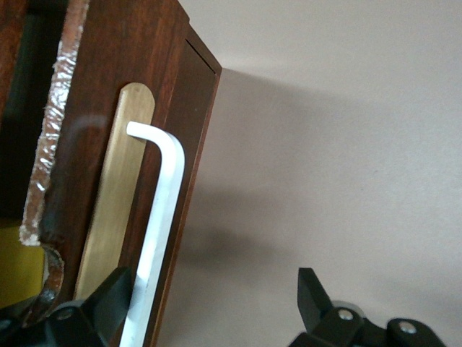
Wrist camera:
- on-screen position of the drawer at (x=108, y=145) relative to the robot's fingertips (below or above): above
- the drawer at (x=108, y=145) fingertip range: 0.097 meters
